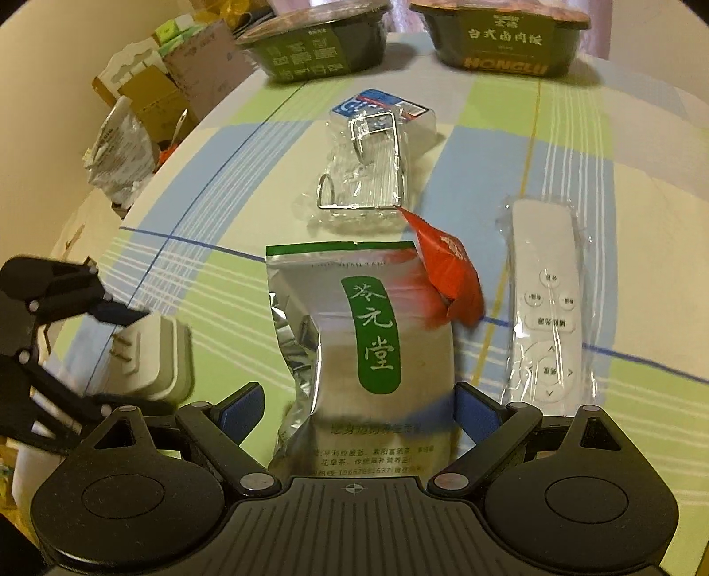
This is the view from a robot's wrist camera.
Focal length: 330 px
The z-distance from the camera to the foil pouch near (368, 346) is 11.4 cm.
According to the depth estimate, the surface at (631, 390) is 12.8 cm from the camera.
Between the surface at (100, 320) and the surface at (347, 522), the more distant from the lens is the surface at (100, 320).
